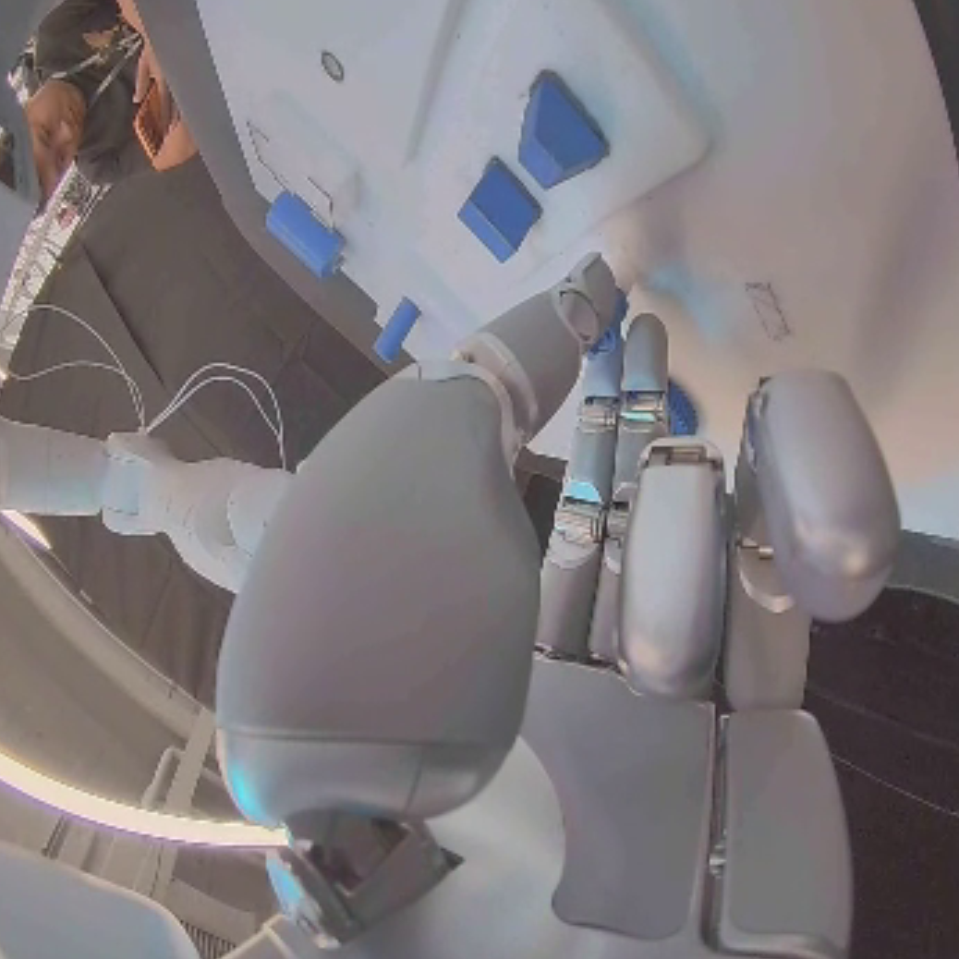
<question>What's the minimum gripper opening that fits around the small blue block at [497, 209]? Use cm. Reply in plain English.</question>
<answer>Edge to edge, the small blue block at [497, 209] spans 2.2 centimetres.</answer>
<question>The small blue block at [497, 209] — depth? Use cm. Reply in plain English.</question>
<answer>The range from the camera to the small blue block at [497, 209] is 11.4 centimetres.</answer>
